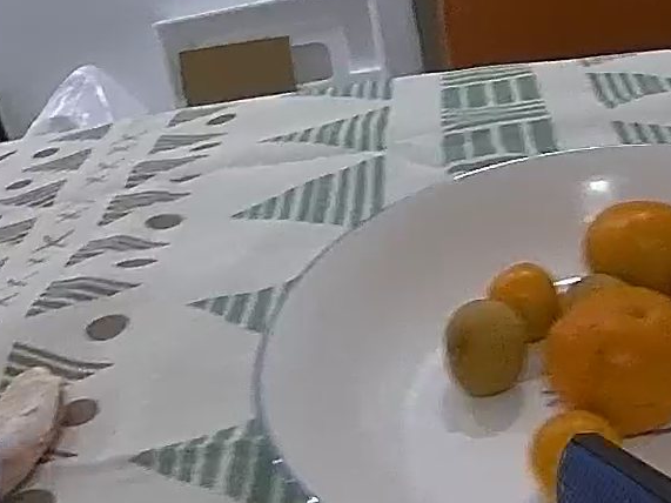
[request] Looking from the camera, on which side of the green fruit seen at (484, 340) would you fail to find the small orange fruit seen at (642, 243), right or left?
[reply] left
[request] Would nudging the camera rightward bring the small orange fruit seen at (642, 243) closer to the middle of the view?
[reply] yes
